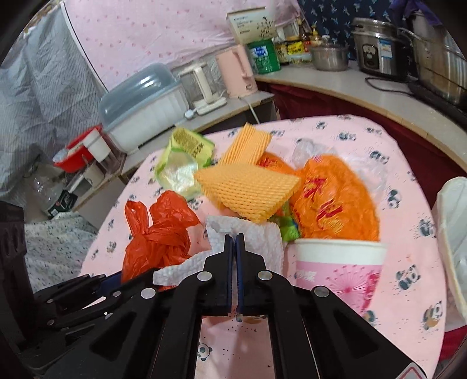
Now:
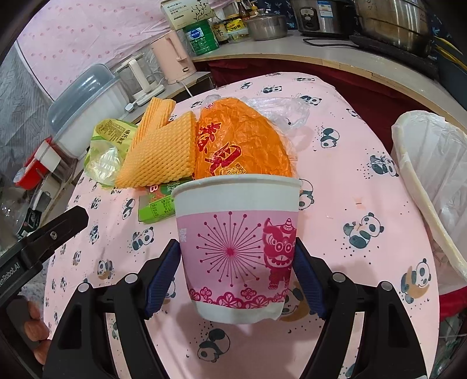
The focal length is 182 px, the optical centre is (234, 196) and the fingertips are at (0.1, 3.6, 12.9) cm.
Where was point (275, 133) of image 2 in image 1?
[370, 200]
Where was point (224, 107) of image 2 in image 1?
[331, 165]
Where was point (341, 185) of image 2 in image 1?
[398, 242]
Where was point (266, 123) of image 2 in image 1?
[365, 189]
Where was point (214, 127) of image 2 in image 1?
[320, 181]
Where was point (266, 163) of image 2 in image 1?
[361, 222]
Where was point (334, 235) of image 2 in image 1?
[390, 279]
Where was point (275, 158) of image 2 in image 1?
[368, 220]
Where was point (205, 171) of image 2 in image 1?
[311, 219]
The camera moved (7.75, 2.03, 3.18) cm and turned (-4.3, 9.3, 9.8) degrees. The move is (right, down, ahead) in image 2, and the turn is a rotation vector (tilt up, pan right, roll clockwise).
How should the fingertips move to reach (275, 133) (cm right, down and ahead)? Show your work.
In image 1: (370, 200)
Lens distortion: too large to triangulate
Depth by eye ≈ 13.2 cm
Right of the camera ≈ 3.2 cm
Down from the camera ≈ -4.8 cm
Offset = (right, down, depth) - fingertips = (3.2, -4.8, 13.2) - (0.1, 3.6, 12.9) = (3.1, -8.4, 0.3) cm
Would closing now pinch that exact spot? no
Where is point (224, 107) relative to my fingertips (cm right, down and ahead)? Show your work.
In image 1: (331, 165)
Lens distortion: too large to triangulate
Depth by eye ≈ 15.5 cm
Right of the camera ≈ -1.0 cm
Down from the camera ≈ -8.3 cm
Offset = (right, down, depth) - fingertips = (-1.0, -8.3, 15.5) - (0.1, 3.6, 12.9) = (-1.1, -11.9, 2.6) cm
Would closing now pinch that exact spot? no
